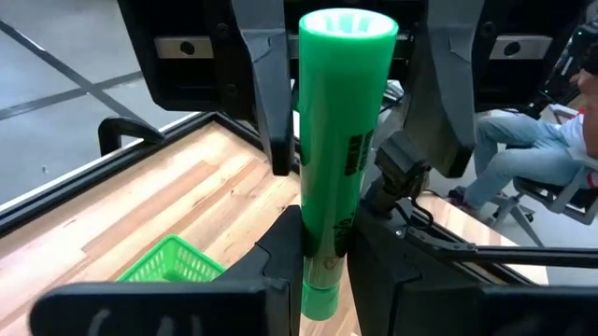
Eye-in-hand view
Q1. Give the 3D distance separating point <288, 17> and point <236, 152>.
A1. 46.0cm

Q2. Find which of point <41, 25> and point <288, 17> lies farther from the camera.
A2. point <41, 25>

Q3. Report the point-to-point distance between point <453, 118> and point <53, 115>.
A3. 208.9cm

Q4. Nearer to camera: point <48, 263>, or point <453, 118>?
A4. point <453, 118>

